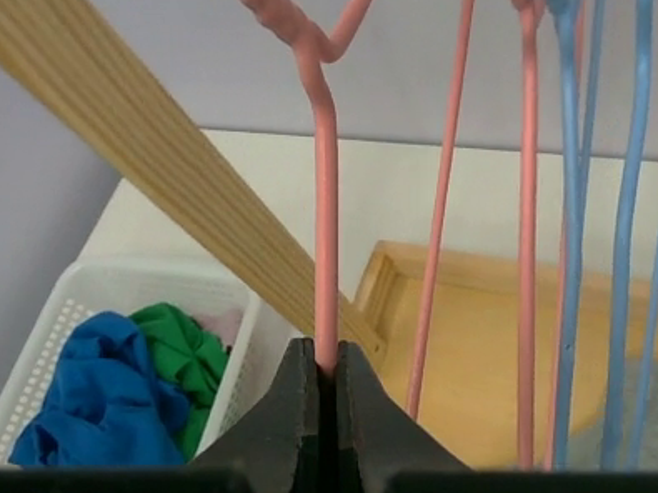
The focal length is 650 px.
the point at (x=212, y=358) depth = 62.8 centimetres
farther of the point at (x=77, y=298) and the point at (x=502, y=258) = the point at (x=77, y=298)
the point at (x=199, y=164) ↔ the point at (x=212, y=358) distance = 30.7 centimetres
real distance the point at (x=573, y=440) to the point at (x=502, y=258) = 17.4 centimetres
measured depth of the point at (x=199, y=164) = 36.6 centimetres
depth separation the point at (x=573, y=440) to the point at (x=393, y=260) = 11.9 centimetres
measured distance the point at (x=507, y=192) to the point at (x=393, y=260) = 15.2 centimetres
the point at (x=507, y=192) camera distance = 70.8 centimetres
